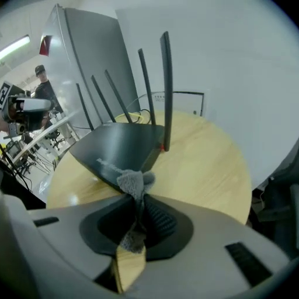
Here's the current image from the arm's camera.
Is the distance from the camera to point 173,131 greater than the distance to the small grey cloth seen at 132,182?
yes
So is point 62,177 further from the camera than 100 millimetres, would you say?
yes
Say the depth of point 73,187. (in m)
about 0.161 metres
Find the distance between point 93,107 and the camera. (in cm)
about 41.1 centimetres
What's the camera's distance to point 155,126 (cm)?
about 22.0 centimetres
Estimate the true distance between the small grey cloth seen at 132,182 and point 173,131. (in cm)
about 22.4 centimetres
